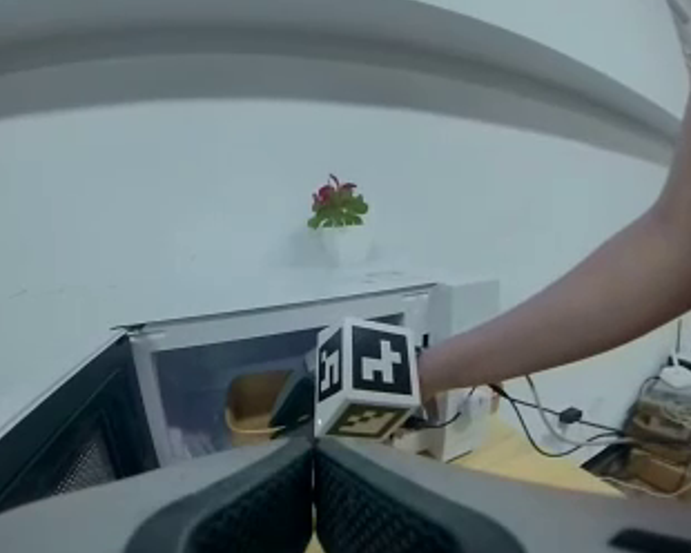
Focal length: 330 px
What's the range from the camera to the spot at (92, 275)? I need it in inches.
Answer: 21.0 in
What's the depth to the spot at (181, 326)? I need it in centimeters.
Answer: 29.9 cm
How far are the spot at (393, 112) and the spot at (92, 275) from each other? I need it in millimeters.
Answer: 725 mm
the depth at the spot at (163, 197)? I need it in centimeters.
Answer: 56.8 cm
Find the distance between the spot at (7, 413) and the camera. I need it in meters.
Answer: 0.117 m
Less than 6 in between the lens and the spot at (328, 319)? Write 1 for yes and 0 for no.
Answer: 0
